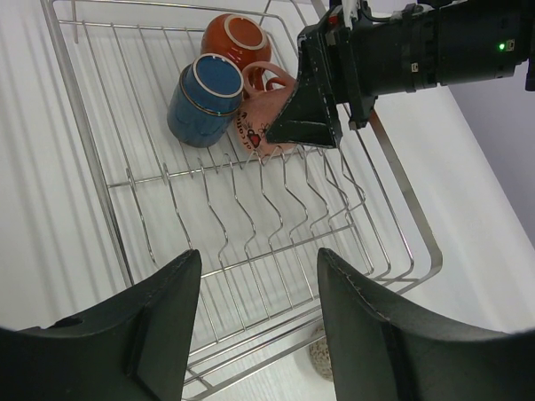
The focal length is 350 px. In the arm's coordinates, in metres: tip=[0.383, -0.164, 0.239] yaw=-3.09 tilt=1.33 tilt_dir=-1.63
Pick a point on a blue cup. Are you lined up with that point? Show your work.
Blue cup: at (208, 92)
Going straight down, the gripper lands at: (165, 320)
Gap right in the picture ≈ -0.002 m
Gap up in the picture ≈ 0.185 m
Picture right, in the arm's axes = (cos(yaw), sin(yaw)) = (cos(-3.09), sin(-3.09)) = (-0.999, -0.052)
Picture up, in the arm's axes = (-sin(yaw), cos(yaw)) = (0.052, -0.999)
Move = gap right × picture right + gap up × picture up = -0.002 × (-0.999, -0.052) + 0.185 × (0.052, -0.999) = (0.012, -0.185) m
New position = tip + move = (0.383, -0.164) + (0.012, -0.185) = (0.395, -0.349) m
Length of the move = √(0.012² + (-0.185)²) = 0.185 m
Lined up (within 0.02 m)? 0.185 ≥ 0.02, so no
